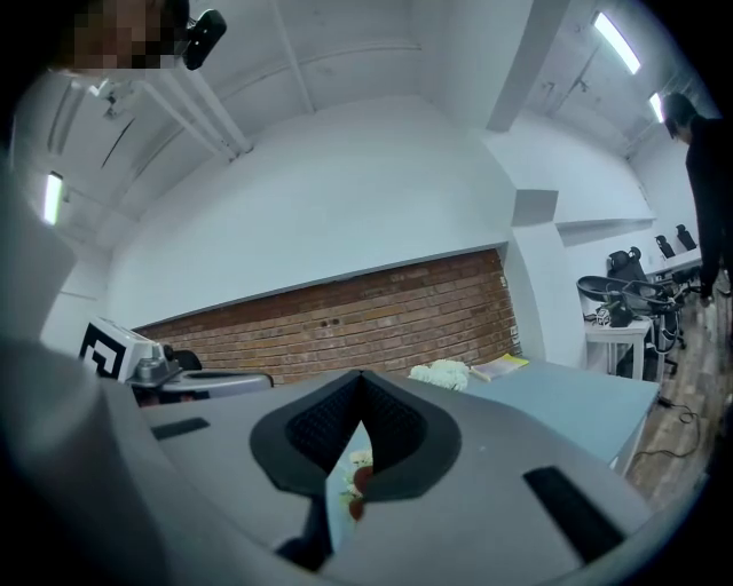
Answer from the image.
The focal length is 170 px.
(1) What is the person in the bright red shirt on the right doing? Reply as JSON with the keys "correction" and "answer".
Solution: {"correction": "The person on the right is wearing black, not bright red.", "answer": "They are standing with their head tilted down."}
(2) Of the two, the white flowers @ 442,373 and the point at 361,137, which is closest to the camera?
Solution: Of the white flowers @ 442,373 and the point at 361,137, the camera is closer to the white flowers @ 442,373.
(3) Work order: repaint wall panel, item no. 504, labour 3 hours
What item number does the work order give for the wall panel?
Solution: No. 504
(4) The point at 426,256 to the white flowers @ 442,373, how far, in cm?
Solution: The vector from the point at 426,256 to the white flowers @ 442,373 has a length of 62.4 cm.
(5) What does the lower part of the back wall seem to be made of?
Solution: Brick
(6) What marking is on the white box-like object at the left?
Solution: It has a bold black-and-white square pattern, like a printed marker tag.
